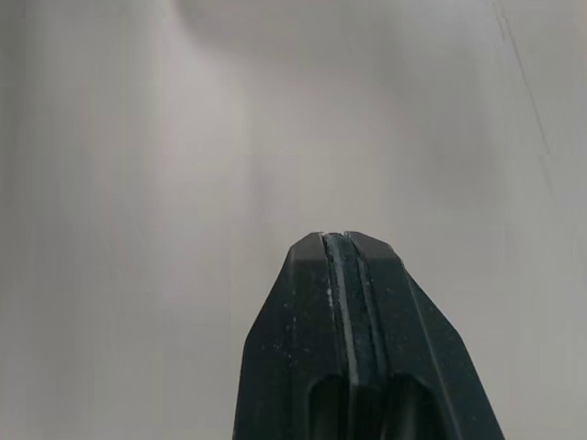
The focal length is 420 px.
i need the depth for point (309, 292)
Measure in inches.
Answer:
2.7 inches
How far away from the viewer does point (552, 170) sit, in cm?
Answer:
21.2 centimetres
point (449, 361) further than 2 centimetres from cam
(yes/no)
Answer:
yes
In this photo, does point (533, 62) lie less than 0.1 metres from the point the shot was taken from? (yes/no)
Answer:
no
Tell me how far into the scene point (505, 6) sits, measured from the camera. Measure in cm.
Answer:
23.4 centimetres
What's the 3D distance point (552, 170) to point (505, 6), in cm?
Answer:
10.1 centimetres
